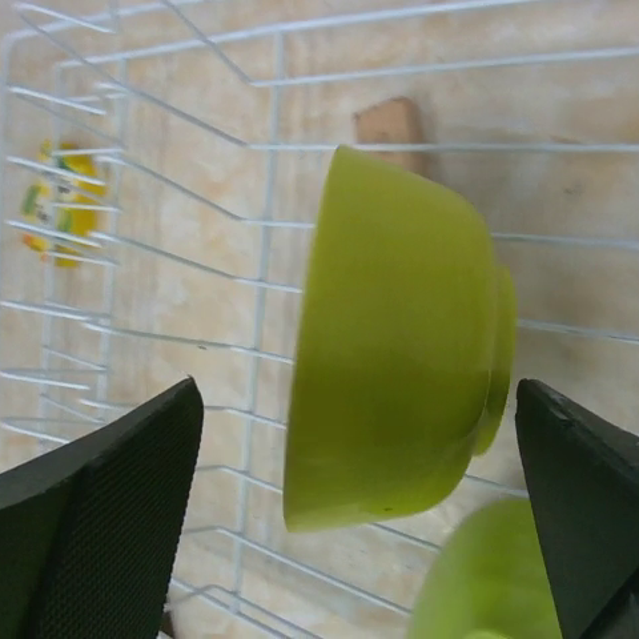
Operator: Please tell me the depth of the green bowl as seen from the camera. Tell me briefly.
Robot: 125mm.
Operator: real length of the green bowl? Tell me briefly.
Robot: close to 87mm
